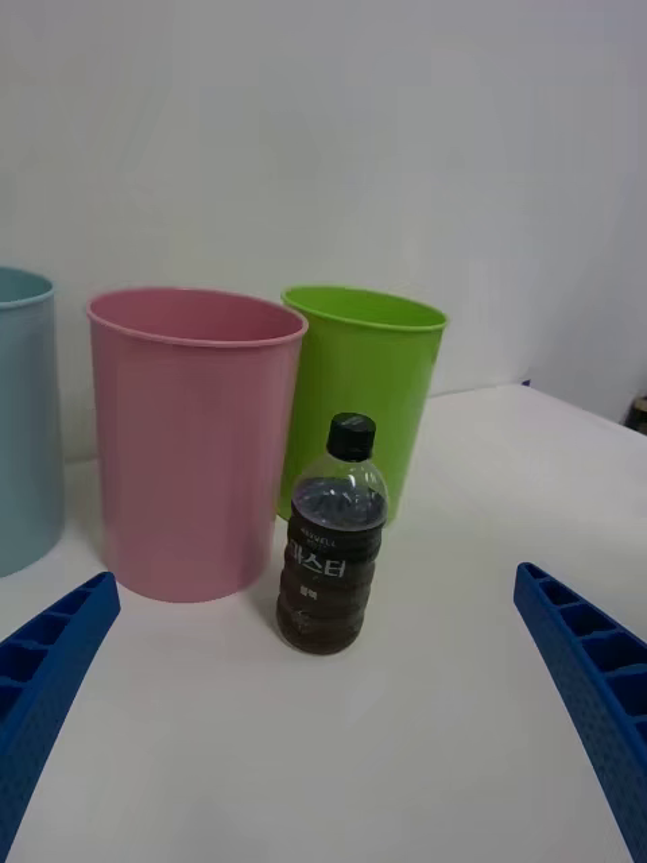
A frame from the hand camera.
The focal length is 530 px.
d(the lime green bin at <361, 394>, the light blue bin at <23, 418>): 0.27 meters.
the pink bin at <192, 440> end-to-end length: 0.27 meters.
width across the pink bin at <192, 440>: 0.14 meters.
